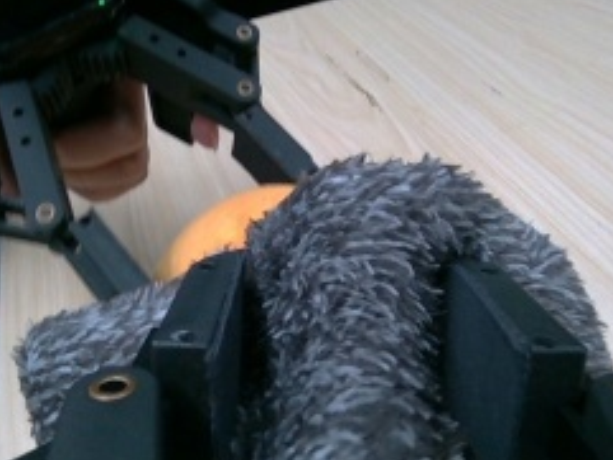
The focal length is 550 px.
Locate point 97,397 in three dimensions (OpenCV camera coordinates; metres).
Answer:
(-0.024, 0.019, 0.061)

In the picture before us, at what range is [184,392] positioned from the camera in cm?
6.6

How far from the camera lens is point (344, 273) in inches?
3.31

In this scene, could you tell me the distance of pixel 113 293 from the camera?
0.141 m

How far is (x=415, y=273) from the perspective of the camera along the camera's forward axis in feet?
0.287

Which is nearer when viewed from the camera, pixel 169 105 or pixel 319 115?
pixel 169 105

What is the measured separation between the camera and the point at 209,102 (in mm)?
179

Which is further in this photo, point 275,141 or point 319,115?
point 319,115

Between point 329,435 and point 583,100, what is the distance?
37.8cm

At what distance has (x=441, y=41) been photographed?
0.464 metres

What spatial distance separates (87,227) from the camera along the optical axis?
0.478ft

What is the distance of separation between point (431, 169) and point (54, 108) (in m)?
0.130

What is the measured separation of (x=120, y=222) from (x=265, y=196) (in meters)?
0.192

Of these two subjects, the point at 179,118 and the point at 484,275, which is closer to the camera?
the point at 484,275

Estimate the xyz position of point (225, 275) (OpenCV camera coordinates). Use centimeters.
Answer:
(-1.3, 0.7, 8.7)

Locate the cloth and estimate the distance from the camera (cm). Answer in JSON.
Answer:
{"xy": [359, 331], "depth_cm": 8.0}

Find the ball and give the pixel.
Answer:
(225, 230)

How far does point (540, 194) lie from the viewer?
1.033 ft

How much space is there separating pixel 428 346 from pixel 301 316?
0.066 ft
